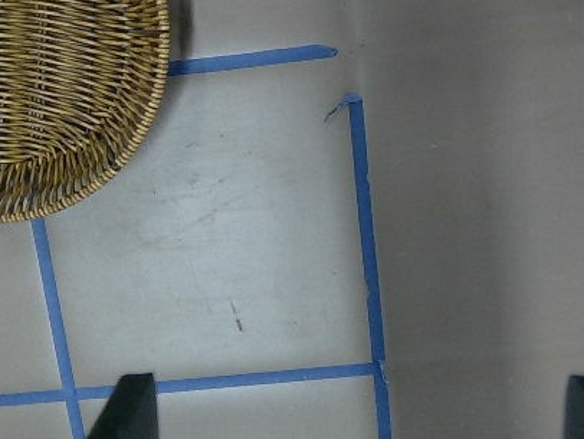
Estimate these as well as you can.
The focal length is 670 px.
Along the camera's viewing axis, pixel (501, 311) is 492 mm out.
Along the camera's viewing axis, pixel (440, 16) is 437 mm out.
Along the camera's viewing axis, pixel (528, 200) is 469 mm out.
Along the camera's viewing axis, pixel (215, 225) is 482 mm out.
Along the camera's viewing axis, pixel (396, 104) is 454 mm out.
